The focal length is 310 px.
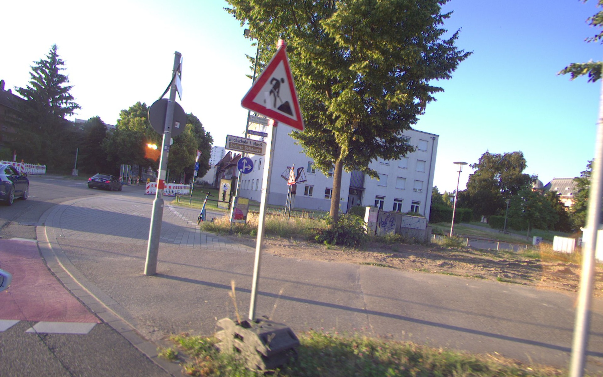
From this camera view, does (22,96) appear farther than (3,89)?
No

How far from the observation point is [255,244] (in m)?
9.28

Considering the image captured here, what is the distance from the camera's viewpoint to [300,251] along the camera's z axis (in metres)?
8.96

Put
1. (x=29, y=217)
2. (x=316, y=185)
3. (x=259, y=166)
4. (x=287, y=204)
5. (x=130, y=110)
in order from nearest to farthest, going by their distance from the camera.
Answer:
1. (x=29, y=217)
2. (x=287, y=204)
3. (x=316, y=185)
4. (x=259, y=166)
5. (x=130, y=110)

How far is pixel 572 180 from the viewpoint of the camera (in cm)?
5865

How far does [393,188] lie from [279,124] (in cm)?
4025

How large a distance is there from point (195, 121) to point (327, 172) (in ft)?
220

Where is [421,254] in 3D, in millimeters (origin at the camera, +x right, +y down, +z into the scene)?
(4206, 1955, 11012)

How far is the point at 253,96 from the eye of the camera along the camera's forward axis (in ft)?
8.82

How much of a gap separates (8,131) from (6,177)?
2207 inches

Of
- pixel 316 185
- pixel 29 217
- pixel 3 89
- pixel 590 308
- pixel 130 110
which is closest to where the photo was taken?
pixel 590 308

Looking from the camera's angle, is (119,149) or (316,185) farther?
(119,149)

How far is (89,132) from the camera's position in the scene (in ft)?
222

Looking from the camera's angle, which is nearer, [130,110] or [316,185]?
[316,185]

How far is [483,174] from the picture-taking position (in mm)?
69476

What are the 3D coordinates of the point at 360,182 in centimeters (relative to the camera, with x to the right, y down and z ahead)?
(748, -183, 4041)

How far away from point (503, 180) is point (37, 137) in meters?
85.5

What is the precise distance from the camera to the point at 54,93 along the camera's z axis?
46166 mm

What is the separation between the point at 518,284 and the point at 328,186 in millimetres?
30797

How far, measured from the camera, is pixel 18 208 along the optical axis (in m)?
10.3

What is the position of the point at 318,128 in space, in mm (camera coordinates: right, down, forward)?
(585, -2411, 11441)

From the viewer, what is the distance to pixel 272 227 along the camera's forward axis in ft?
39.8

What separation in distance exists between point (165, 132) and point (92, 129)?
77.4 m
